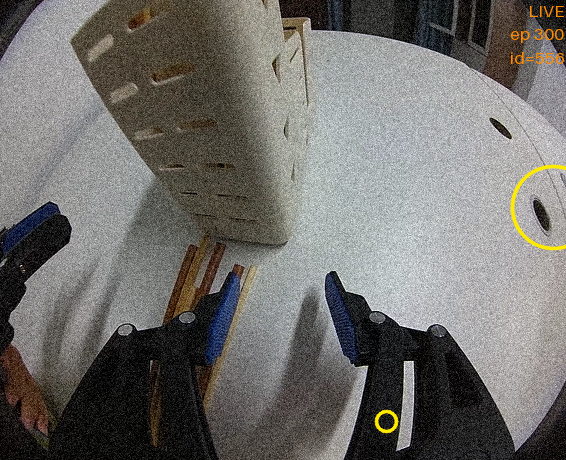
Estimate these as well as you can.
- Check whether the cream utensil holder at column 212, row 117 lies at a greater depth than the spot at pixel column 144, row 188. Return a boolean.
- false
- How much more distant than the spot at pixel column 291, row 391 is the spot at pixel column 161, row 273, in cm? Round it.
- 5 cm
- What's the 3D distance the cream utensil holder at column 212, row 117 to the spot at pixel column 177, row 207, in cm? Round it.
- 15 cm
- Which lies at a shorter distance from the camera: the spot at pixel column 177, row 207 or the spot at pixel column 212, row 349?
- the spot at pixel column 212, row 349
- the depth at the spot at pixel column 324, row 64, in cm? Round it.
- 33 cm
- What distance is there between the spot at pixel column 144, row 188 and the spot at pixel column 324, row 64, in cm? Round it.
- 37 cm
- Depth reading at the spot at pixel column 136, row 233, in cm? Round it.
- 18 cm
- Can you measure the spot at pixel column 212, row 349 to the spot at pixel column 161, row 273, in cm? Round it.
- 12 cm
